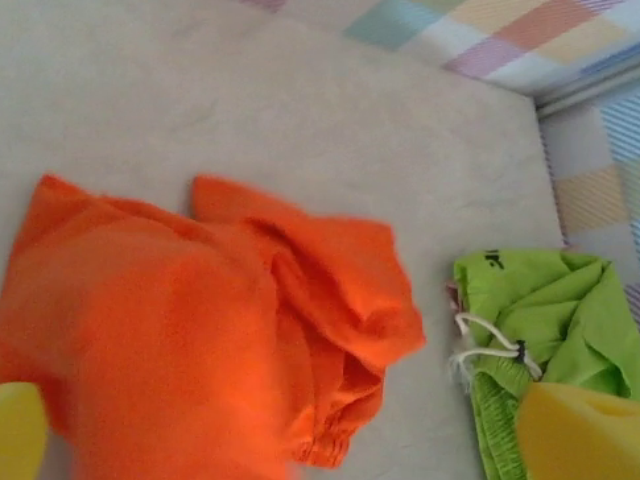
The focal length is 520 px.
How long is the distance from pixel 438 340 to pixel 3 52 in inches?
19.15

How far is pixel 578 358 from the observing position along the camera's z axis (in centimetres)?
56.7

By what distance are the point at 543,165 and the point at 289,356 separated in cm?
58.7

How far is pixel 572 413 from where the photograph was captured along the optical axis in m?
0.083

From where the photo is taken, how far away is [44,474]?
1.040 feet

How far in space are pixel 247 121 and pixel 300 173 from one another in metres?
0.071

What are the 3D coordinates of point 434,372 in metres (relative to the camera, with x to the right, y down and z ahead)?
(0.119, 0.138, 0.560)

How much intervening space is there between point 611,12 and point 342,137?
0.365 meters

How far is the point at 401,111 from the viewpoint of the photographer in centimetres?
62.0

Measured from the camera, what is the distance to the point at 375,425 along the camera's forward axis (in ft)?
1.624

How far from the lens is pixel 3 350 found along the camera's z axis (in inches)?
11.44

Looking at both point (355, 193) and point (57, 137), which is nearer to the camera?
point (57, 137)

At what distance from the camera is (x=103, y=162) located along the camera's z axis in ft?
1.243

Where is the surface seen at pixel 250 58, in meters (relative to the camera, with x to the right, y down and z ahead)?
(-0.068, -0.176, 0.490)

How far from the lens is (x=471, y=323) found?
1.847 ft

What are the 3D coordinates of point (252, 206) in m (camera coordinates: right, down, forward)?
(-0.054, -0.027, 0.408)

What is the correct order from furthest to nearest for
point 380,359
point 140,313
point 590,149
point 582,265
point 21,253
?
point 590,149, point 582,265, point 380,359, point 21,253, point 140,313

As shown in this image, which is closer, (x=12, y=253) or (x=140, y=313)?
(x=140, y=313)

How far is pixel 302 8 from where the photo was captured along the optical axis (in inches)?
20.75

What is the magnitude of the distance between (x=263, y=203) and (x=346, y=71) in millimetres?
236

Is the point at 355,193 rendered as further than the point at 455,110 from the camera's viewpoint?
No

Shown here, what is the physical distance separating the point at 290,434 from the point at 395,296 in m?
0.143

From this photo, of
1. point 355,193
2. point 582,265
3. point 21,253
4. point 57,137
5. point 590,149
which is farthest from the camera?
point 590,149
